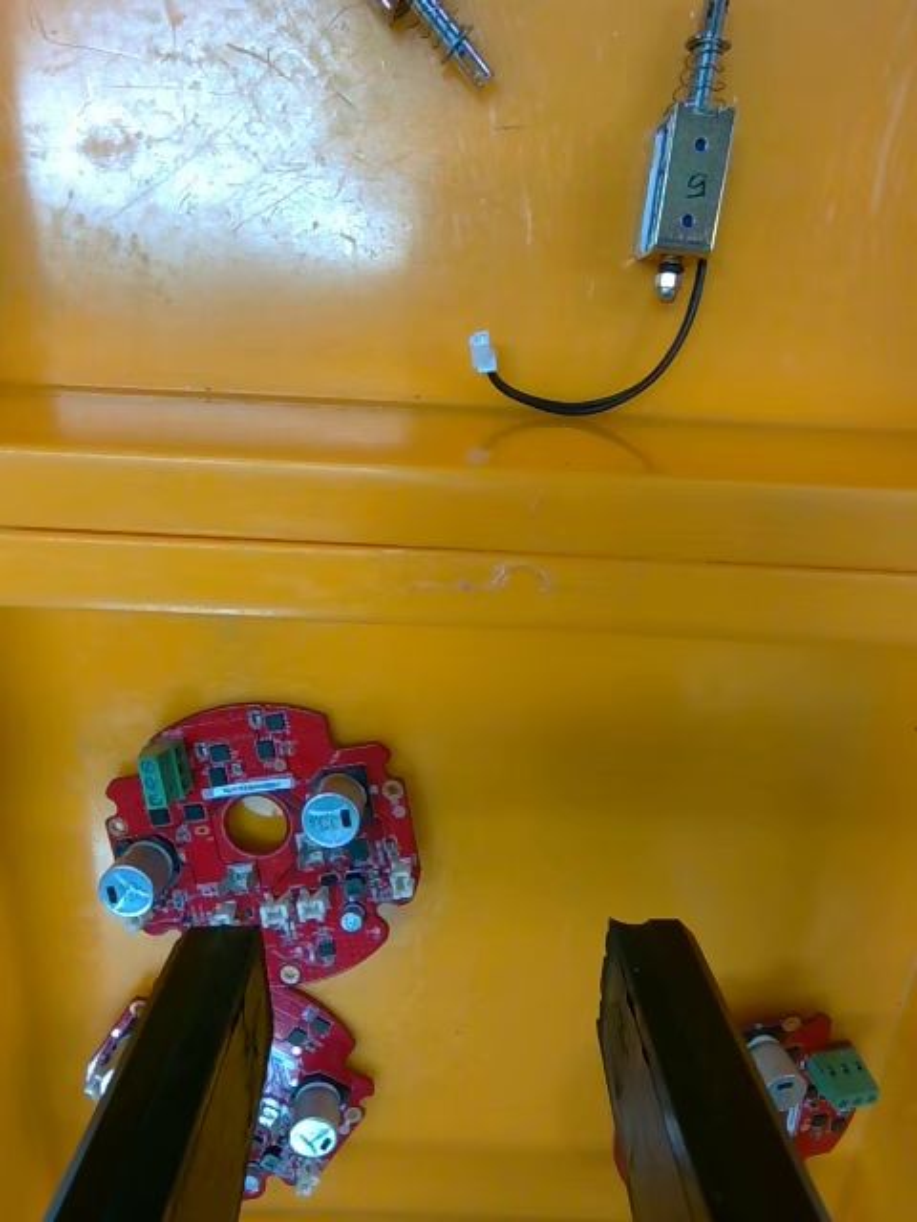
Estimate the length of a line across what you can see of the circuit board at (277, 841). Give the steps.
Physical size: about 7.4 cm
Opposite edges: (166, 864), (410, 815)
Size in pixels = sqrt((410 - 166)^2 + (864 - 815)^2) = 249 px
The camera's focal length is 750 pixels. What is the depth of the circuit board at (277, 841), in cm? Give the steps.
Distance = focal length * physical size / size in pixels = 750 * 7.4 / 249 = 22.3 cm
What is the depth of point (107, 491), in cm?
13.4
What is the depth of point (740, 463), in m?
0.151
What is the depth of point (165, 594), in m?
0.140
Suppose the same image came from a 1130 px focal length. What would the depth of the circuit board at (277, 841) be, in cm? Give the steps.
Distance = focal length * physical size / size in pixels = 1130 * 7.4 / 249 = 33.6 cm
